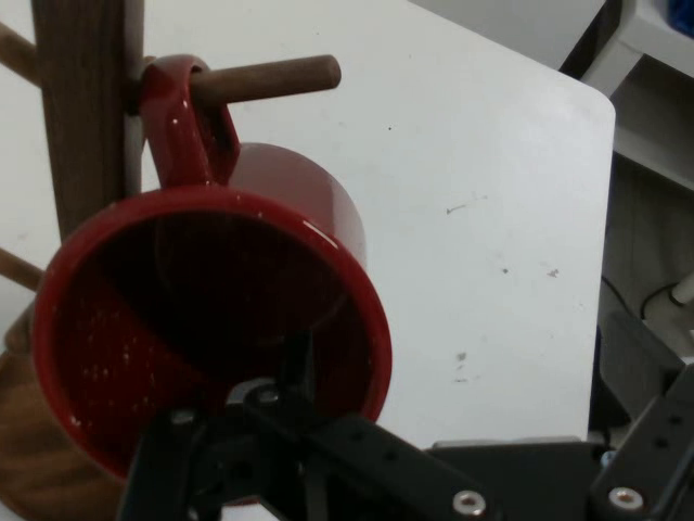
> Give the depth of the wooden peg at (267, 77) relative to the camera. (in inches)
About 7.0 inches from the camera.
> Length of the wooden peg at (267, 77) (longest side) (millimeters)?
around 42 millimeters
